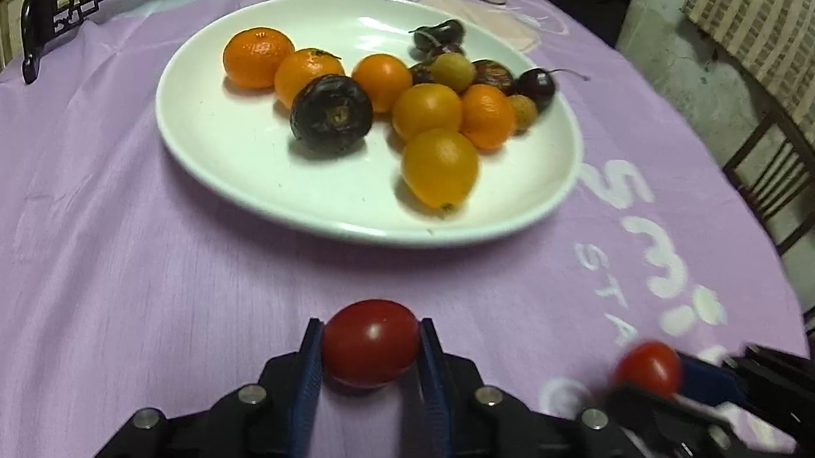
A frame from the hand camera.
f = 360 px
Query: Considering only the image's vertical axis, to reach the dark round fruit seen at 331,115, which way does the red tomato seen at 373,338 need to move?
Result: Up
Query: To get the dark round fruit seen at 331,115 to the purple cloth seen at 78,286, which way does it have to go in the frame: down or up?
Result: Down
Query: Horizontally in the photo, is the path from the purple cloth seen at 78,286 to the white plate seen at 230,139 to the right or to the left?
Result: Right
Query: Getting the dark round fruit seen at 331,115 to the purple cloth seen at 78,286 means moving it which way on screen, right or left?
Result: Left
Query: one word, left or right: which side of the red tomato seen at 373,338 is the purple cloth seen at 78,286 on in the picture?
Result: Left
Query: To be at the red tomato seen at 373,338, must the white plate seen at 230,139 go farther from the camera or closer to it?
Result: Closer
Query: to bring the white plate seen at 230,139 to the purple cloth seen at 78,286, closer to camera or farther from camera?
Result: Closer
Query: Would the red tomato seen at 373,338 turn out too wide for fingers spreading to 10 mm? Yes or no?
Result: Yes
